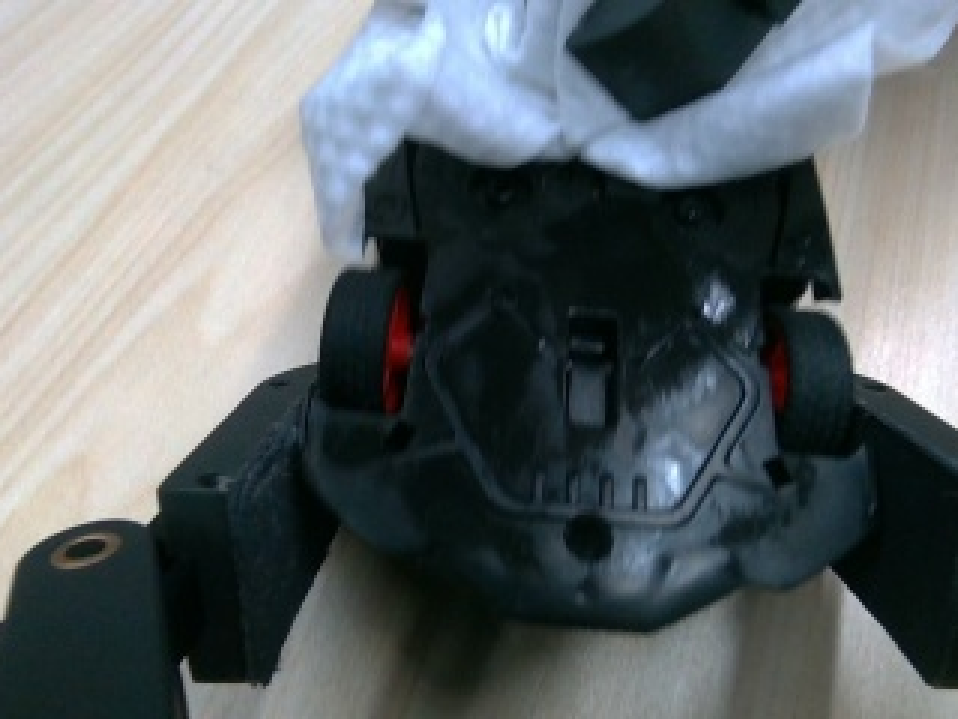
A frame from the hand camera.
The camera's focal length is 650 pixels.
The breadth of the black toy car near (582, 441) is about 6 cm.
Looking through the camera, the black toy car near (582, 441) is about 7 cm away.
